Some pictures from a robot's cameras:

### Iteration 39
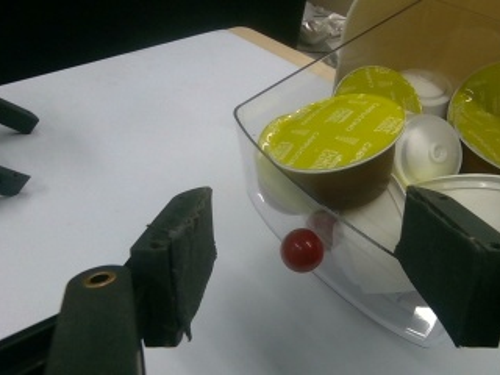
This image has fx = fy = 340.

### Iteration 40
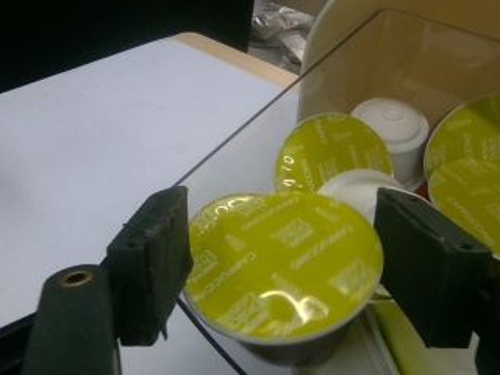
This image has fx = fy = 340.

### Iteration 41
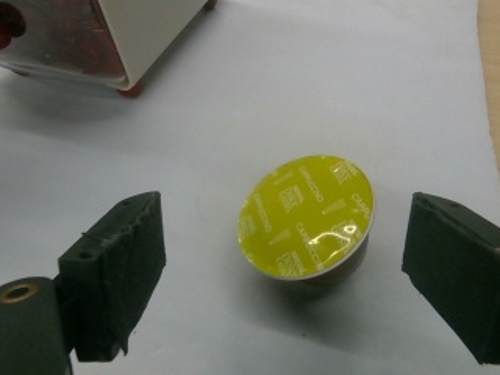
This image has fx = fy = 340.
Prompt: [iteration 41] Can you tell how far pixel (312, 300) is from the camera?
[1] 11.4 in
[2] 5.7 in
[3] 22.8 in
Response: [2]

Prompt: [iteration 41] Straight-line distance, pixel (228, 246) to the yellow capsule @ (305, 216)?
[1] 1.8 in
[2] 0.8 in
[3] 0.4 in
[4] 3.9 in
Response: [1]

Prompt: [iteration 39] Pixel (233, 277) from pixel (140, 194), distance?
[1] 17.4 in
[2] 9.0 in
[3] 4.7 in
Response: [3]

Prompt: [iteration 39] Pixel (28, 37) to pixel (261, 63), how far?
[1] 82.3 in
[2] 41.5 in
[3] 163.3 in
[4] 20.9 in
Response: [4]

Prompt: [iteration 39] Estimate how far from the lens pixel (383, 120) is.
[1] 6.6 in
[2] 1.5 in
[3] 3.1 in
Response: [1]

